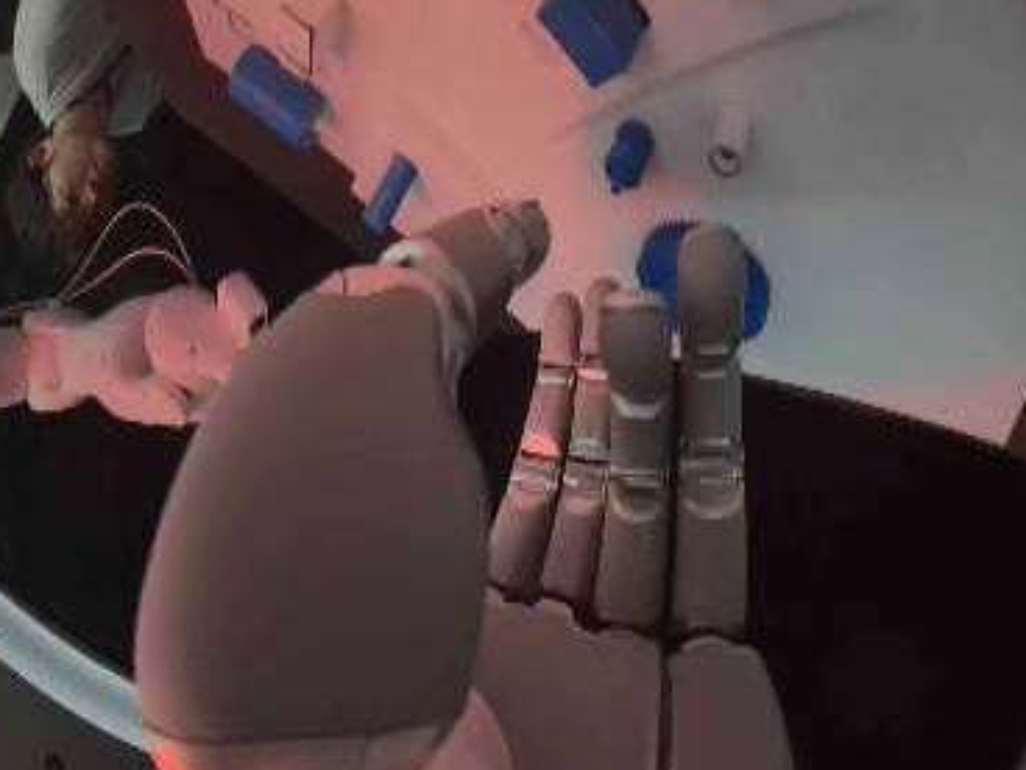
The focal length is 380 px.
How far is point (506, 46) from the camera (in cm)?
11.2
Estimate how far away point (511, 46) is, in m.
0.111
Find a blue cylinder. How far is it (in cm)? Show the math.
Pixel: (634, 143)
Opposite edges: (615, 192), (640, 124)
Apparent span = √((640 − 615)² + (192 − 124)²) = 72 px
True span ≈ 2.2 cm
Depth = focal length × true span ÷ apparent span = 380 × 2.2 ÷ 72 = 11.6 cm
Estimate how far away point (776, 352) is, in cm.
15.6
